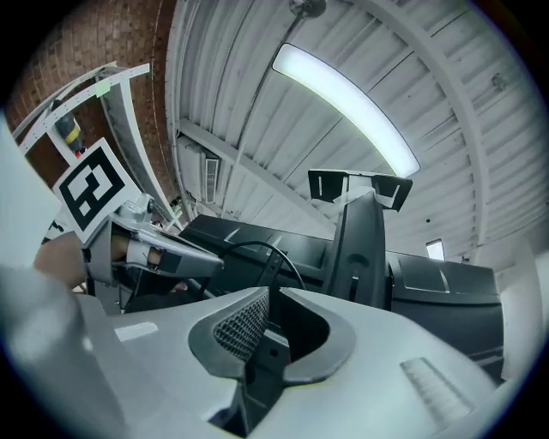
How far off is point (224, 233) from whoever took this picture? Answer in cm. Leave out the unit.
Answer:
41.7
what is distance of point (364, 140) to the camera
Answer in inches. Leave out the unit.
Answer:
36.3
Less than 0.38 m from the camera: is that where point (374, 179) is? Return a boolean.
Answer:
True
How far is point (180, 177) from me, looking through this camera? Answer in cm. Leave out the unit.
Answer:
208.1
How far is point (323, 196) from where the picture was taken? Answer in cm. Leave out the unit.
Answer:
37.1
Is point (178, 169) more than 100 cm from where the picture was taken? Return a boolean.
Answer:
True
